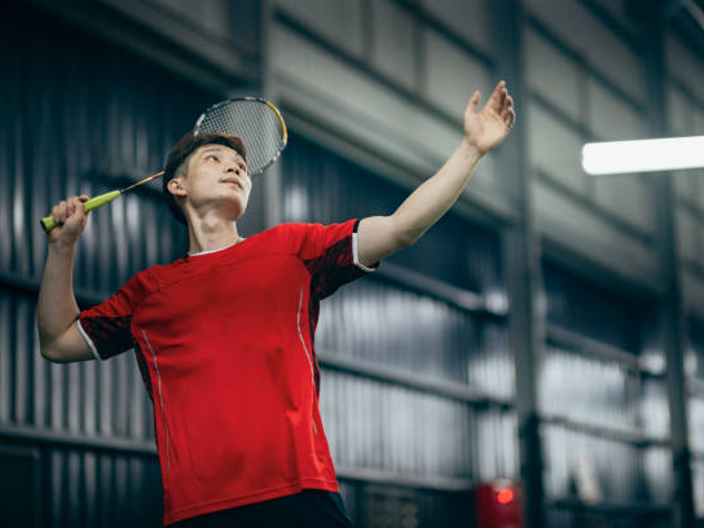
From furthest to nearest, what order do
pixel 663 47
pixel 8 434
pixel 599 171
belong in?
pixel 663 47 → pixel 599 171 → pixel 8 434

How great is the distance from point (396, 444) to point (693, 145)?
12.5 feet

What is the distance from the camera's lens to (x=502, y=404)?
478 inches

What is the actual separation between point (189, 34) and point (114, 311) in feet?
17.2

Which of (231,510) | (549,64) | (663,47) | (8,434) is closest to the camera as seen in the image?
(231,510)

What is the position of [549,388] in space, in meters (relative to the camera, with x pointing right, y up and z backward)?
(2.35, -1.49, -13.29)

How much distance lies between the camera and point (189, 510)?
2.65 metres

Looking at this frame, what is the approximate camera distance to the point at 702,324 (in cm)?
1763

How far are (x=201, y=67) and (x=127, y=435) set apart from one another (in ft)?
8.91

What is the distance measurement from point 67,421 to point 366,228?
4.60m

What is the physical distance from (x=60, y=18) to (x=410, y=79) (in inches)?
181

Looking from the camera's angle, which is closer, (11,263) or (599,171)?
(11,263)

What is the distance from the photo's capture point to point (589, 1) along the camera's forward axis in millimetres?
14857

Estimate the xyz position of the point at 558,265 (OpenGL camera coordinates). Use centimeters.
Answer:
(258, -2, -1399)

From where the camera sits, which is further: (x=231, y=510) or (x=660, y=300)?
(x=660, y=300)

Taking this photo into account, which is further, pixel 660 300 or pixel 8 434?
pixel 660 300

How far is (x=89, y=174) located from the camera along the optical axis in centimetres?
733

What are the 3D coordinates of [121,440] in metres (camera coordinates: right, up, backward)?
(-1.48, -1.13, -7.18)

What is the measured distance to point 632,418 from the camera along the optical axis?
614 inches

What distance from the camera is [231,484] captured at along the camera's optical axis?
2630 millimetres

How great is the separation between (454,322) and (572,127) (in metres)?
3.85

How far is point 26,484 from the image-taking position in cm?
657

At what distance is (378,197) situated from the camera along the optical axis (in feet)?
35.2
